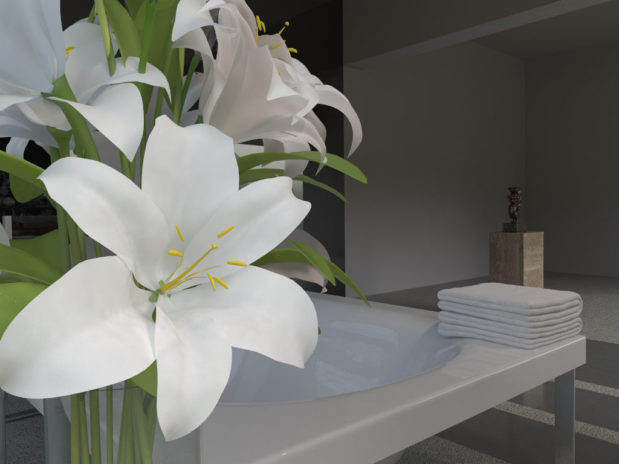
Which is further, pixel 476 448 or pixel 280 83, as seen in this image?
pixel 476 448

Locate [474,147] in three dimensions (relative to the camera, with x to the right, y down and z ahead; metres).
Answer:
(2.10, -1.01, 6.84)

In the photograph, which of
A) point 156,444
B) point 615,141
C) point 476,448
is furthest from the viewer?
point 615,141

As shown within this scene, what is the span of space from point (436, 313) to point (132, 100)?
1.73 m

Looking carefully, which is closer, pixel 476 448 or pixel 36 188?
pixel 36 188

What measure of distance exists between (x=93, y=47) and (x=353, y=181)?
4999 mm

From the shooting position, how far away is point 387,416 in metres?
1.00

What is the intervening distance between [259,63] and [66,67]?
171 mm

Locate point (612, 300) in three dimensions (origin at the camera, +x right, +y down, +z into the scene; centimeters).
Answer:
(288, 70, 510)

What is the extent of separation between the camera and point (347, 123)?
5334mm

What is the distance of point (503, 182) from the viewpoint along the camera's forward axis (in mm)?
7325

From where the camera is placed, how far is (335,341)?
210 centimetres

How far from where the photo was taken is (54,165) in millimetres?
327

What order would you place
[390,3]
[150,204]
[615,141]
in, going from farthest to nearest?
[615,141]
[390,3]
[150,204]

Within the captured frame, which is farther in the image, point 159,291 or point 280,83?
point 159,291

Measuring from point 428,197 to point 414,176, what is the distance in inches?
13.5

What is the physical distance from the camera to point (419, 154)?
240 inches

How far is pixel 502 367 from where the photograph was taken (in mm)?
1289

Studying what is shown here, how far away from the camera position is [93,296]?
30 centimetres

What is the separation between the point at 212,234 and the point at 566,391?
160cm

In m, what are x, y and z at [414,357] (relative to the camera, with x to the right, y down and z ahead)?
(0.35, 0.44, 1.79)

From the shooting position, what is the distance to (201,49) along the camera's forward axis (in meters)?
0.47

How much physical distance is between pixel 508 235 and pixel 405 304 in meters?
1.23
